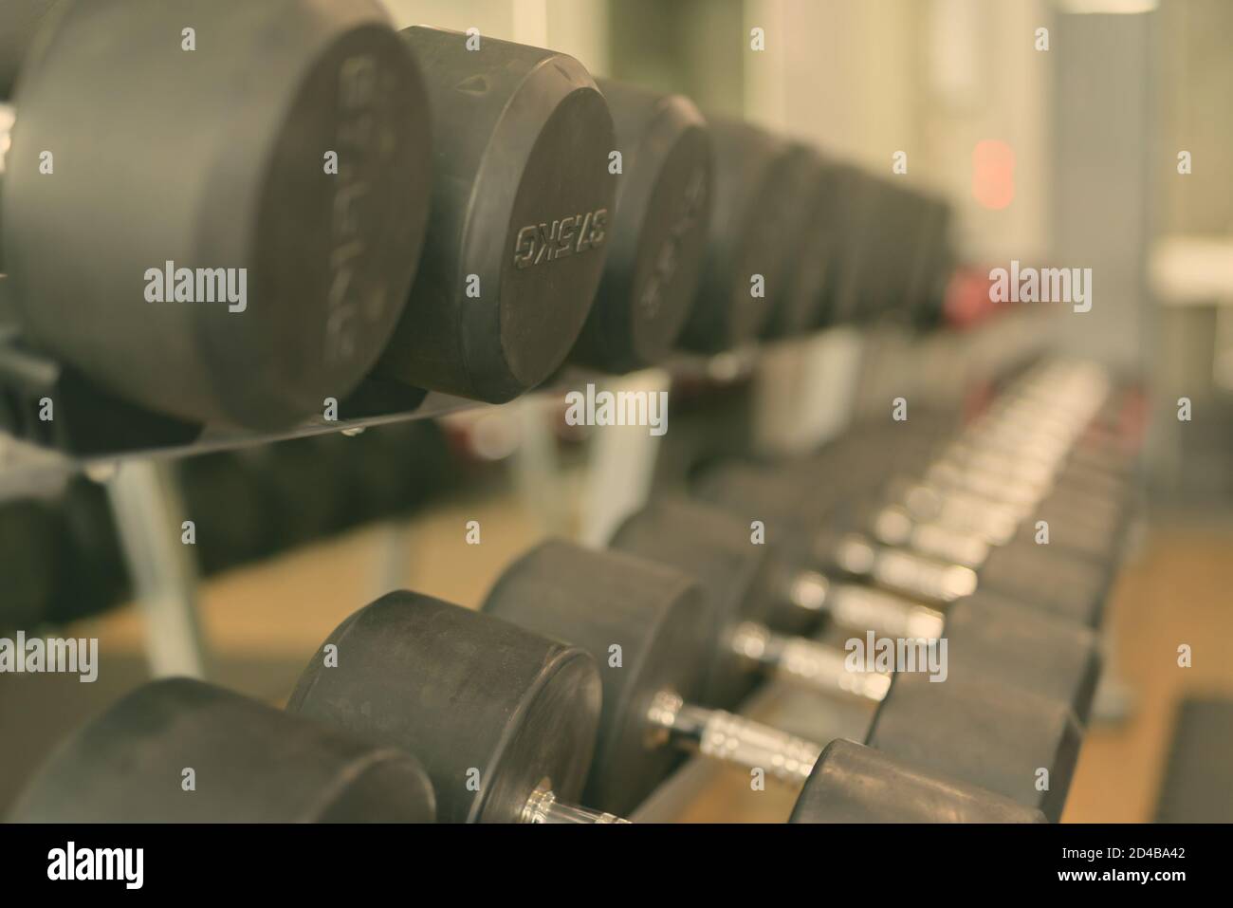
Input: From where this photo was taken, how far away is the rubber dumbbell head near (223, 768)?
(A) 0.651 metres
(B) 1.064 metres
Output: (A)
Input: Longest side of the dumbbell near (516, 715) — how long?
(A) 0.198 metres
(B) 0.313 metres
Output: (B)
Input: Order the dumbbell near (516, 715) and the silver metal handle near (735, 739) by distance to the camera: which is closest?
(A) the dumbbell
(B) the silver metal handle
Output: (A)
